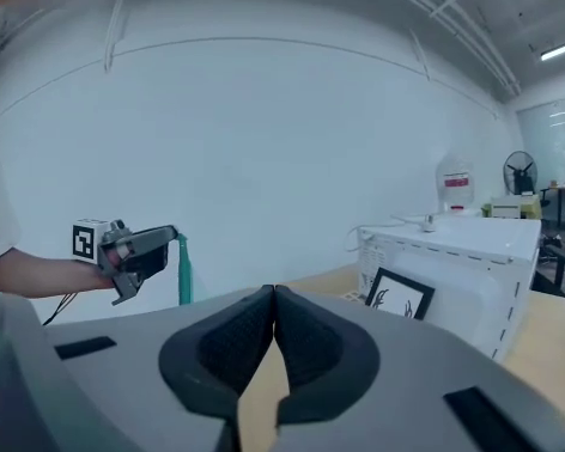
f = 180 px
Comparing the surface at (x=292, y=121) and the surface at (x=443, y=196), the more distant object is the surface at (x=443, y=196).
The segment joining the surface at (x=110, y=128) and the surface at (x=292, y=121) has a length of 102 centimeters.
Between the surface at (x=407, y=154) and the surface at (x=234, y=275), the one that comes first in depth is the surface at (x=234, y=275).
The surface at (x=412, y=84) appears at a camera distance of 109 centimeters.
